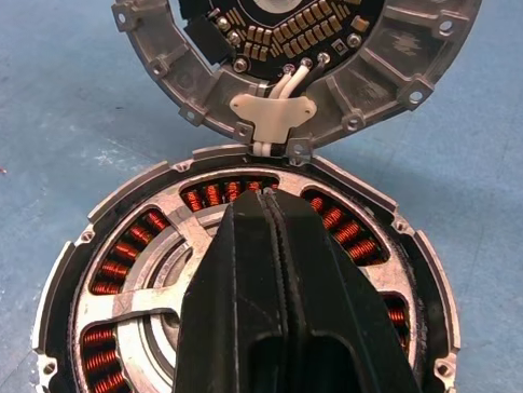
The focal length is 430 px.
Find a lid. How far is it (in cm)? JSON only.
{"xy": [332, 4], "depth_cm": 11.1}
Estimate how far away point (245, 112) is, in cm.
12.6
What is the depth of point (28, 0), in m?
0.28
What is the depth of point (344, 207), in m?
0.11
